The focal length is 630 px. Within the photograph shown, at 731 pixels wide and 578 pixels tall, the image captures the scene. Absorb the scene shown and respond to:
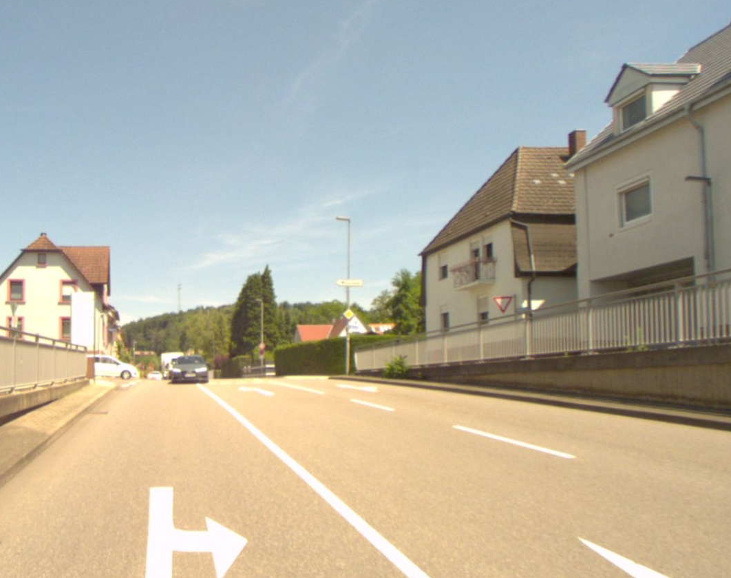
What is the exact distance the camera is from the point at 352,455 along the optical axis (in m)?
9.50

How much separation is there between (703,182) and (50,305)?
3781 centimetres

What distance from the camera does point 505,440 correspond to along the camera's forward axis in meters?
11.2

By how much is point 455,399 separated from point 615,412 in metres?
5.08

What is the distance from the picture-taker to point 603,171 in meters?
26.7

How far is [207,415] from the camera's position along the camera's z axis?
1441cm

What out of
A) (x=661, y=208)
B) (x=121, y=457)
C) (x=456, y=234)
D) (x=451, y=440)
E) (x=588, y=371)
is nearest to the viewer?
(x=121, y=457)

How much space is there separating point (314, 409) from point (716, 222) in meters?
13.1

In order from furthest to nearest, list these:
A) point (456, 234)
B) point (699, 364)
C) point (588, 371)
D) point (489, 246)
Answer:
point (456, 234), point (489, 246), point (588, 371), point (699, 364)

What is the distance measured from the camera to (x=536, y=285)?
100 feet

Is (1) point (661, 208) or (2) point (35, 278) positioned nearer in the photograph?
(1) point (661, 208)

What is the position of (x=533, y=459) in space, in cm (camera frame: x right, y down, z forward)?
(208, 234, 945)

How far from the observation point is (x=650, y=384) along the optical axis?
48.7 feet

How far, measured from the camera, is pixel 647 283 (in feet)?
87.5

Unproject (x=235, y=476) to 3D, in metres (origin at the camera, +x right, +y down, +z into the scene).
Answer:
(-1.63, 2.36, 7.68)

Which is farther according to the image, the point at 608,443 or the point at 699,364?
the point at 699,364

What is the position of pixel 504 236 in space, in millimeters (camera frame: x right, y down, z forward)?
(5516, -2189, 31973)

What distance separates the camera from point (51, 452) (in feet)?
29.6

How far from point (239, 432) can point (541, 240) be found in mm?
21860

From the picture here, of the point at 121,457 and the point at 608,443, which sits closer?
the point at 121,457

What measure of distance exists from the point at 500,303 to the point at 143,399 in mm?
17127

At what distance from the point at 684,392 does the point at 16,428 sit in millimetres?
12542

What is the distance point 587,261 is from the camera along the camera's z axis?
88.6 feet
